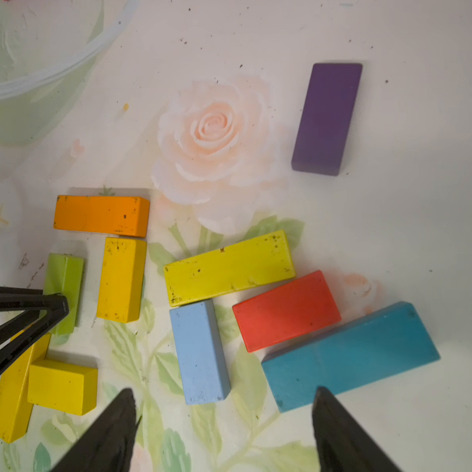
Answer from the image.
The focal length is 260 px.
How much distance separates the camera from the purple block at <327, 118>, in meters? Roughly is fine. Roughly 0.16 m.
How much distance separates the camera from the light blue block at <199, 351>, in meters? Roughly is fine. Roughly 0.18 m.
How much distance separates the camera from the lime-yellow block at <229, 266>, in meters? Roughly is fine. Roughly 0.17 m.
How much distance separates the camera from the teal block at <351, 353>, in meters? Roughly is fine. Roughly 0.15 m.
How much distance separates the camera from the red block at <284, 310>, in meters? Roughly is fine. Roughly 0.16 m.
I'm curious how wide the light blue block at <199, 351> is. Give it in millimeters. It's about 32 mm across.
